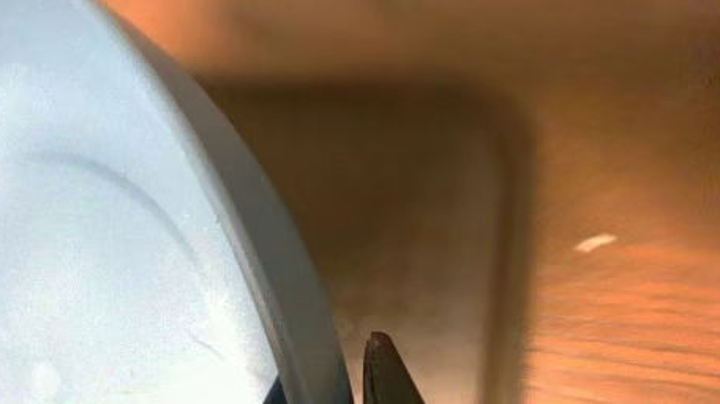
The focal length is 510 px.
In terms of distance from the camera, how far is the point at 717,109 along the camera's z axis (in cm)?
20.1

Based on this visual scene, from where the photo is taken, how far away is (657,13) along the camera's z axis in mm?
212

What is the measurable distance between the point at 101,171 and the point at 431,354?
0.152m

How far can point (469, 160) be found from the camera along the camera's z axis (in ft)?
0.749

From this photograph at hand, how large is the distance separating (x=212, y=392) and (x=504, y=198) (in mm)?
145

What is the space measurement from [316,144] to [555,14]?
0.400ft

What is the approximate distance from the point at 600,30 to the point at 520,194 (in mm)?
76

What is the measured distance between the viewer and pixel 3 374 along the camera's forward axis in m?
0.147

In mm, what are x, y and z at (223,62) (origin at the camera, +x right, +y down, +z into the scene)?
(-77, -79, 283)

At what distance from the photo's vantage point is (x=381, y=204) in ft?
0.783

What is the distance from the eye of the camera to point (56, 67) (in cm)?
12.5

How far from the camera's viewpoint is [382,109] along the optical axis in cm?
24.5

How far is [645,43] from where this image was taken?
21.2cm

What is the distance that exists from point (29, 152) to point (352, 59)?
158 mm

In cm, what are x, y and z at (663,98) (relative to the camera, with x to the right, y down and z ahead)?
(12.0, -4.1, 20.7)

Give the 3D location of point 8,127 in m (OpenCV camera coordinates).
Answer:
(-0.100, -0.021, 0.138)

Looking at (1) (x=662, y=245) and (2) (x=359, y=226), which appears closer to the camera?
(1) (x=662, y=245)

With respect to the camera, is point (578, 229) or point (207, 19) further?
point (207, 19)

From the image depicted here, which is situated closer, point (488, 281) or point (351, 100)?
point (488, 281)

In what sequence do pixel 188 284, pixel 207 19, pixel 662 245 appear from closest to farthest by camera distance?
pixel 188 284, pixel 662 245, pixel 207 19

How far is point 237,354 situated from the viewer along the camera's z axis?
0.123 meters

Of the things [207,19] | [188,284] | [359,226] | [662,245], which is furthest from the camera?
[207,19]

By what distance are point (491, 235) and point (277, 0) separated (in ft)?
0.556
